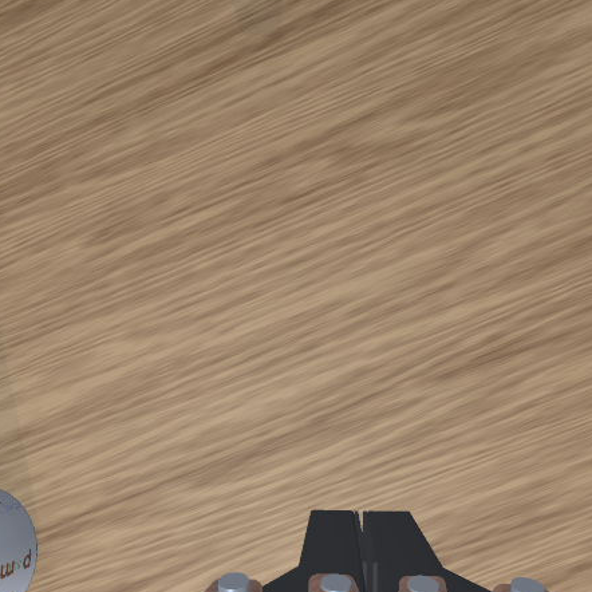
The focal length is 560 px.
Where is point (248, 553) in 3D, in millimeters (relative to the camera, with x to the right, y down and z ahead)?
(-23, 123, 260)

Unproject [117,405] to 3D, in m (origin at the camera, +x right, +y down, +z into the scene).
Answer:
(-0.093, 0.057, 0.286)

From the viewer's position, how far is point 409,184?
0.941ft

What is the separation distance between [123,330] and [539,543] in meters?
0.225

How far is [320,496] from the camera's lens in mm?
261

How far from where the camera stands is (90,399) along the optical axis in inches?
11.37

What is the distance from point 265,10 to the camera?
0.322 meters

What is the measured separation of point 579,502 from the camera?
243mm

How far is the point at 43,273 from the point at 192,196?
9.3cm

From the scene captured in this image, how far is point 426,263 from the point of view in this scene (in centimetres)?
27.7

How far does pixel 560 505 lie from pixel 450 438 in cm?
5.5

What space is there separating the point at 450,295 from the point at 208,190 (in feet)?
0.456

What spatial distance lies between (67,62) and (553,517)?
0.356 meters

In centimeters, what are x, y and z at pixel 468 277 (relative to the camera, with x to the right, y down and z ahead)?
(8.4, -0.9, 27.2)

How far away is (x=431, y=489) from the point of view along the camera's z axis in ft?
0.833

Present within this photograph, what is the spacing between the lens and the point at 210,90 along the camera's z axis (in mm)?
316

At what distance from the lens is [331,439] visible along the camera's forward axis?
0.266 meters
